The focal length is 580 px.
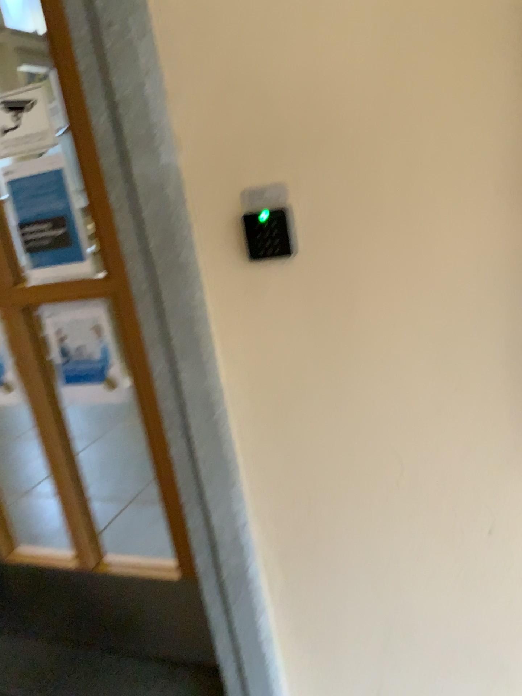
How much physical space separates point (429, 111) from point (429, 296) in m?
0.29

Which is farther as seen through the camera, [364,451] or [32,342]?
[32,342]

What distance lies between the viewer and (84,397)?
1633mm

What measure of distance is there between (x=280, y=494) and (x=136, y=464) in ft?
7.17

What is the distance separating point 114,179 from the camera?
105 cm

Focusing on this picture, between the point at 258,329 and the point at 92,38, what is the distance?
577 mm

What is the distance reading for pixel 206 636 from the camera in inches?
68.3

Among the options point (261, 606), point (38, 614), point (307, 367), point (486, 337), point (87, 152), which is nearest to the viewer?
point (486, 337)

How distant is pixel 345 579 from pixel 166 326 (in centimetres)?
63

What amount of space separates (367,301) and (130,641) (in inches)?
57.6

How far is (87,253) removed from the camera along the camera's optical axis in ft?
4.83

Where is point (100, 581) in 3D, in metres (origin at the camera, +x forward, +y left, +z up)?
(1.80, 0.49, -0.75)

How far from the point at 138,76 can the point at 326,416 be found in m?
0.68

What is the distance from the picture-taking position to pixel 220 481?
1180mm

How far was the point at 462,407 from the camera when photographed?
3.29 ft

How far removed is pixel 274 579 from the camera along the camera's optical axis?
1.24 m

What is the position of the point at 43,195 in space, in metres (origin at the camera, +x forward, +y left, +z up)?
(1.48, 0.55, 0.37)

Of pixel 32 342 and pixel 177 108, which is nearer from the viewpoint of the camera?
pixel 177 108

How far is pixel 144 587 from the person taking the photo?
5.67ft

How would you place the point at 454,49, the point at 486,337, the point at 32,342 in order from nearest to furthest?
the point at 454,49 < the point at 486,337 < the point at 32,342

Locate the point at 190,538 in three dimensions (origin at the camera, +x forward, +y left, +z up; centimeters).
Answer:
(123, 15, -42)

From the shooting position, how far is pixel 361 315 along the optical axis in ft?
3.33

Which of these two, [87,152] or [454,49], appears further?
[87,152]
